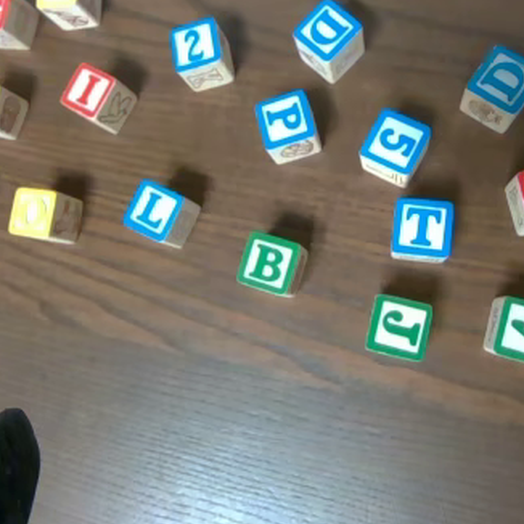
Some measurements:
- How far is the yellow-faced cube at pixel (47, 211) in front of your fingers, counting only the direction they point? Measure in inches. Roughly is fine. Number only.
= 9
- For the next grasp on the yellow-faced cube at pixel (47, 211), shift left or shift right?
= left
